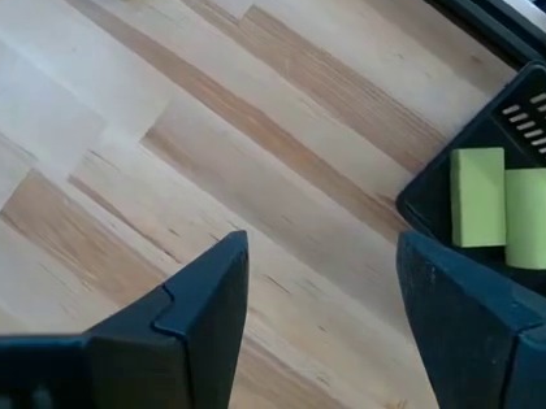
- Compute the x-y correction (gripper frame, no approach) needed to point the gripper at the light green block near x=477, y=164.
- 4.2 inches right and 1.1 inches down
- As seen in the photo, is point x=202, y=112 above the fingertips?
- yes
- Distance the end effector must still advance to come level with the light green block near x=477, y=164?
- about 5.9 inches
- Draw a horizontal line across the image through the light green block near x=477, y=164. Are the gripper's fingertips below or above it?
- below
